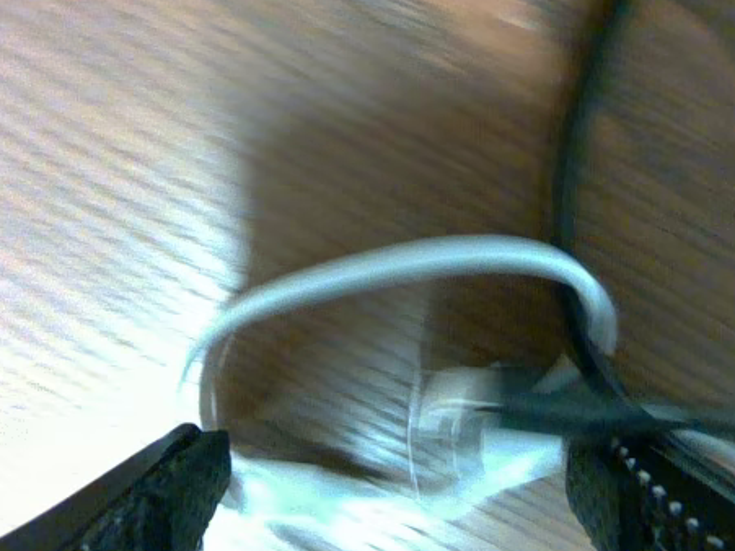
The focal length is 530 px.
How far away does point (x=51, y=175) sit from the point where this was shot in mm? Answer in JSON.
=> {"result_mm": 93}
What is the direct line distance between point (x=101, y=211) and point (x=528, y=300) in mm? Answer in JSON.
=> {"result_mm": 74}
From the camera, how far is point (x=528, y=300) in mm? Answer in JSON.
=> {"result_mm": 86}
